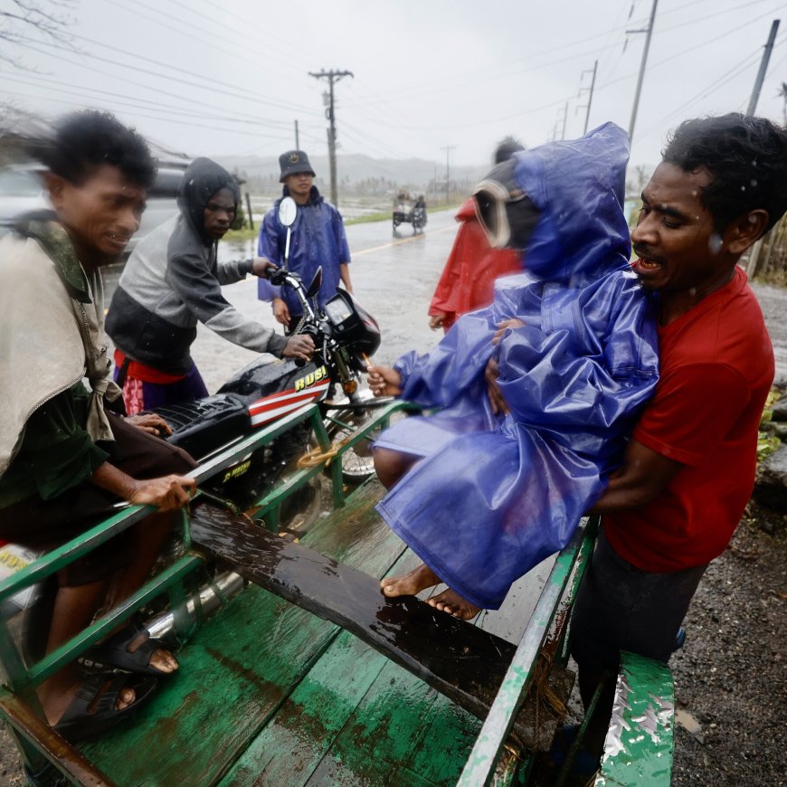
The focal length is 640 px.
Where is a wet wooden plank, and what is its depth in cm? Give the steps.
Position in the image: (365, 610)
Endpoints: (192, 515), (564, 694)
Size in the image = sqrt((564 - 192)^2 + (694 - 515)^2) = 413 px
True size: about 87.1 cm
Distance from the camera = focal length * true size / size in the image = 640 * 87.1 / 413 = 135.0 cm
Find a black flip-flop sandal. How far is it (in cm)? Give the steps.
Position in the image: (101, 704)
Endpoints: (57, 731), (152, 677)
Size in the image = sqrt((152 - 57)^2 + (731 - 677)^2) = 109 px
True size: about 23.4 cm
Distance from the camera = focal length * true size / size in the image = 640 * 23.4 / 109 = 137.4 cm
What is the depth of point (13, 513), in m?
1.317
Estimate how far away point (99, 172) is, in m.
1.224
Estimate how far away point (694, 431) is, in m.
1.099
